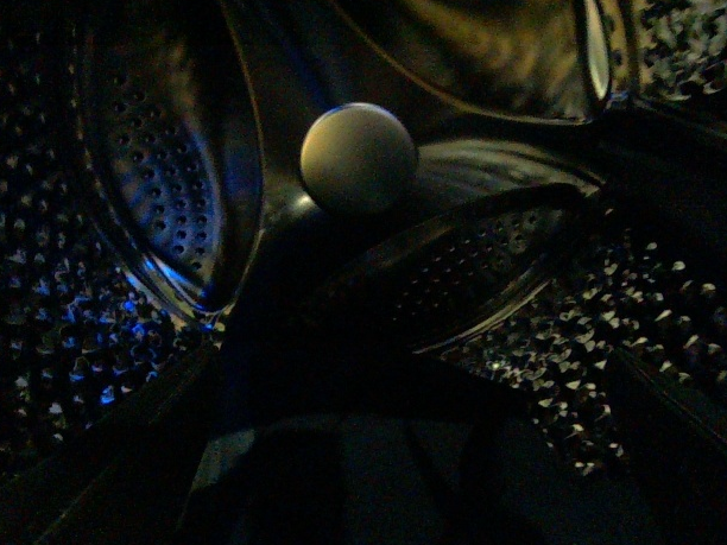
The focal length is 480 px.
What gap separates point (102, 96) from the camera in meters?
0.39

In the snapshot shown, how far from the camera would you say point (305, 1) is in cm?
34.1

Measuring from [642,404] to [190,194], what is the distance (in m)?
0.43

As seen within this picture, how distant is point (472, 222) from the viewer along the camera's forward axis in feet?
1.59

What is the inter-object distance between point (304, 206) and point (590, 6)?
0.29 m

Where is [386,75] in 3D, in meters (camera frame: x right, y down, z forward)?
(0.019, -0.159, 0.382)

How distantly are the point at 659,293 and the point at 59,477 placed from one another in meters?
0.43

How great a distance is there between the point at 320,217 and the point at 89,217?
0.20 metres

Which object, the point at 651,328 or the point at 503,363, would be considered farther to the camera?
the point at 503,363

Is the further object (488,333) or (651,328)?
(488,333)

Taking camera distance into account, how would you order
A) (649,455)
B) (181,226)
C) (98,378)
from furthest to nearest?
(181,226) → (98,378) → (649,455)

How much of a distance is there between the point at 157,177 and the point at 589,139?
399mm

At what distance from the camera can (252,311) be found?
0.48 meters

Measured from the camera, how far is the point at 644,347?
389 millimetres

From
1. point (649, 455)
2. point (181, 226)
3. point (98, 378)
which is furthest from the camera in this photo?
point (181, 226)

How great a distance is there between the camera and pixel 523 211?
0.49 metres

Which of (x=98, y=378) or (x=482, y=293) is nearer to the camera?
(x=98, y=378)

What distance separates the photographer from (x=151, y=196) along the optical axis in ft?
1.45

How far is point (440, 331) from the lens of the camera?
0.55m

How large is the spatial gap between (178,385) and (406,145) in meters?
0.36

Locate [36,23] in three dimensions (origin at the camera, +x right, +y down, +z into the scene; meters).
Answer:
(-0.237, -0.181, 0.341)

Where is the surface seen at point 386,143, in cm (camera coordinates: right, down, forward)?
(1.9, -10.9, 40.0)

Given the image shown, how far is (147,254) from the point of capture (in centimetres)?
45.5
